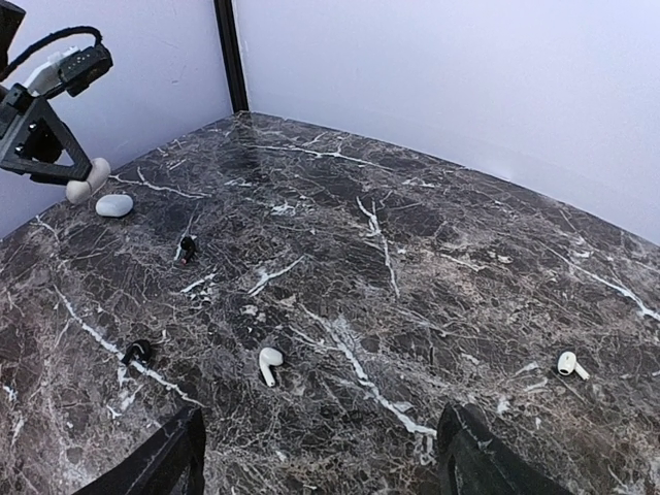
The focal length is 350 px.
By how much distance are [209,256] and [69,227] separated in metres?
0.282

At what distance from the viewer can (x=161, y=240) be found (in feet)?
1.315

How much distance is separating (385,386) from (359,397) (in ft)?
0.068

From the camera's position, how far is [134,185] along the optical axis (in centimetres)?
52.9

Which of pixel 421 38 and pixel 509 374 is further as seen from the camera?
pixel 421 38

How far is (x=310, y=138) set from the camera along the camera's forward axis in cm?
59.3

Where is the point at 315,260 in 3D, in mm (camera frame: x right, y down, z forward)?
(-5, 12, 352)

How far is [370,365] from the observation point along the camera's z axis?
0.255 meters

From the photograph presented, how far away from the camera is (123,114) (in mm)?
610

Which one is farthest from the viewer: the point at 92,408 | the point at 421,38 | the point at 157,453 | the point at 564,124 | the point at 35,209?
the point at 35,209

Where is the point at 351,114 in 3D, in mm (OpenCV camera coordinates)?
(57, -244, 616)

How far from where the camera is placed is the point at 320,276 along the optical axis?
0.333 meters

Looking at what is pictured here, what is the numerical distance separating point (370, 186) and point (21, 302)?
1.580ft

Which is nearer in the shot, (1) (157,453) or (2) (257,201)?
(1) (157,453)

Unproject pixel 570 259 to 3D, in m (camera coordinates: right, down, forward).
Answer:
(0.272, 0.012, 0.318)

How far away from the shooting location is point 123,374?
0.257 metres

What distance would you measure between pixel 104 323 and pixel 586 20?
638 mm

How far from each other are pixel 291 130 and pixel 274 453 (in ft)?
1.834

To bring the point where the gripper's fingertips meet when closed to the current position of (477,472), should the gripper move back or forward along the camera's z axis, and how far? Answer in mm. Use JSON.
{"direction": "back", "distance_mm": 26}

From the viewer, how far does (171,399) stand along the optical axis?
24.0cm

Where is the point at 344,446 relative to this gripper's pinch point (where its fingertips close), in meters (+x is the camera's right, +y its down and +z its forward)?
(0.016, 0.078, 0.114)

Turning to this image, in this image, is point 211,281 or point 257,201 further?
point 257,201

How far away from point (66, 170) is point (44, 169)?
0.77 inches

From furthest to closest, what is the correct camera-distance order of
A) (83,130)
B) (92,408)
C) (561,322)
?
1. (83,130)
2. (561,322)
3. (92,408)

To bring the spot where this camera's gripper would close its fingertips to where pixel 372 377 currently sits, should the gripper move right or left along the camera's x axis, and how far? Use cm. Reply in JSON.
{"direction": "right", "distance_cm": 3.8}

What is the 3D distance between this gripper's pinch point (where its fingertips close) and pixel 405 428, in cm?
15.0

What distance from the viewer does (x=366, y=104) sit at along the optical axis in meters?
0.581
